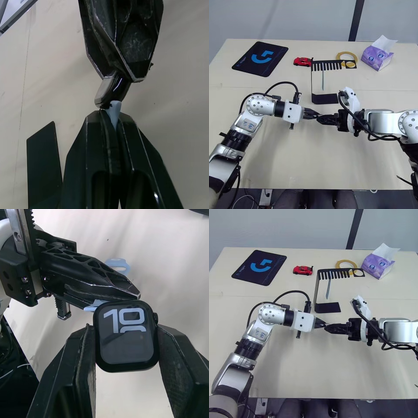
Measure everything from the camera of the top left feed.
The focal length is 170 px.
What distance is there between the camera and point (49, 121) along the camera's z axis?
24.4cm

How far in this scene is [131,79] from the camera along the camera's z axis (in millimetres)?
71

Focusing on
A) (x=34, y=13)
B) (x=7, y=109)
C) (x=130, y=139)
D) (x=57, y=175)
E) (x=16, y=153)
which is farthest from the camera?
(x=34, y=13)

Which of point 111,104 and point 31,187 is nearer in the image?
point 111,104

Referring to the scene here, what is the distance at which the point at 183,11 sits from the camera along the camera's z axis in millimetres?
201

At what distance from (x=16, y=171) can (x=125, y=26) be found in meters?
0.246

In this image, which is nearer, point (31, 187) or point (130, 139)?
point (130, 139)

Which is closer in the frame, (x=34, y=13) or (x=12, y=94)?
(x=12, y=94)

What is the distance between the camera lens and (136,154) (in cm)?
6.2

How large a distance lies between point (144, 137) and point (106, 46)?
0.040 m

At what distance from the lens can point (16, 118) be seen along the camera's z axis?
0.300m

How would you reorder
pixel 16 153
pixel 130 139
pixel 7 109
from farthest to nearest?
pixel 7 109
pixel 16 153
pixel 130 139

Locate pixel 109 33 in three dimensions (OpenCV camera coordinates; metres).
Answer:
(0.002, -0.027, 0.065)

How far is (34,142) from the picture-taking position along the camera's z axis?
23.8 cm

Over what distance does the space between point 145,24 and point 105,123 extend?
0.044 m

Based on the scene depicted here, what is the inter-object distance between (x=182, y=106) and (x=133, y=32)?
106 mm

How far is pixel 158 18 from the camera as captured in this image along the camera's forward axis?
2.81 inches

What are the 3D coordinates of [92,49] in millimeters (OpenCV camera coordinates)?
(-8, -35, 109)

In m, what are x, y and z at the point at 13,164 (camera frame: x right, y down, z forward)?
(-0.134, 0.089, 0.243)

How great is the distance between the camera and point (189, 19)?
7.56 inches

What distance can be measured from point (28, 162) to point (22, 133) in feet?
0.189

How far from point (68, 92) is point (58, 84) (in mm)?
34

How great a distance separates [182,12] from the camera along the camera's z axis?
0.660ft
